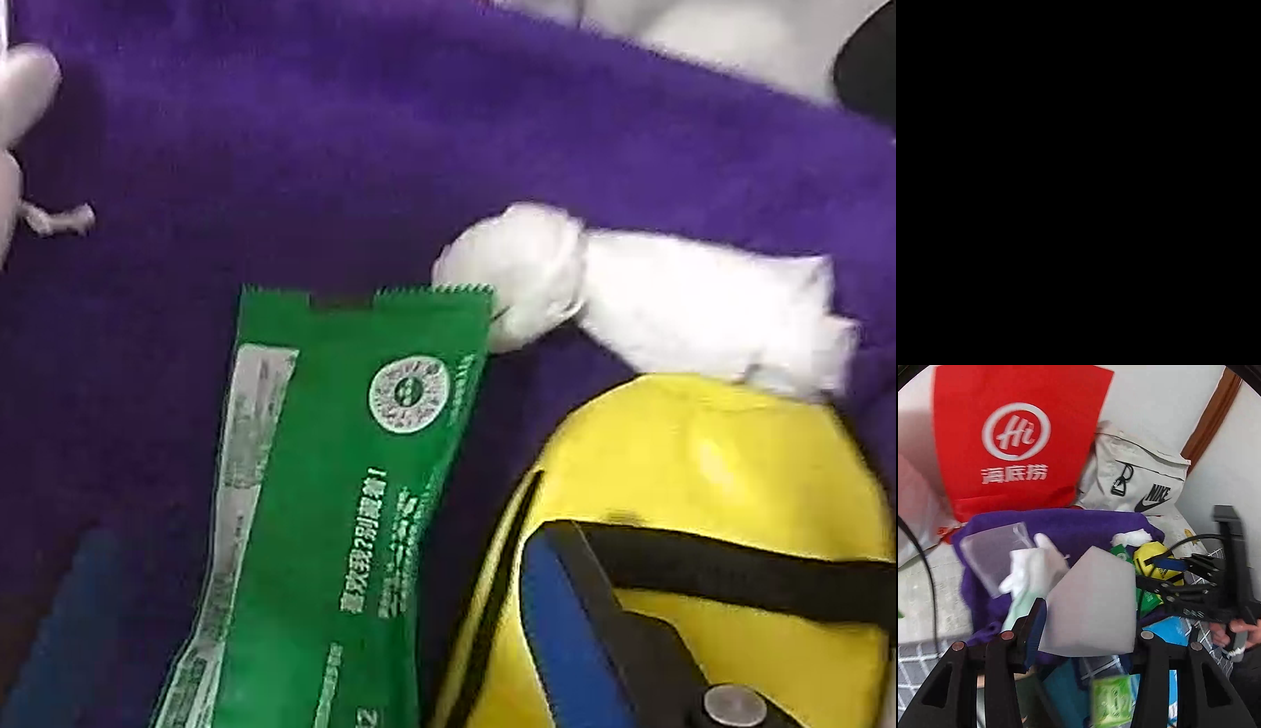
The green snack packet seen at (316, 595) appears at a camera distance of 6 in.
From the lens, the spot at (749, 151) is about 7 in away.
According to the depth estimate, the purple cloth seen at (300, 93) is 8 in from the camera.
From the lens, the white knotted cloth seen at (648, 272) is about 7 in away.
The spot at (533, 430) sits 7 in from the camera.
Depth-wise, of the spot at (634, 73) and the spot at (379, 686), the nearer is the spot at (379, 686).
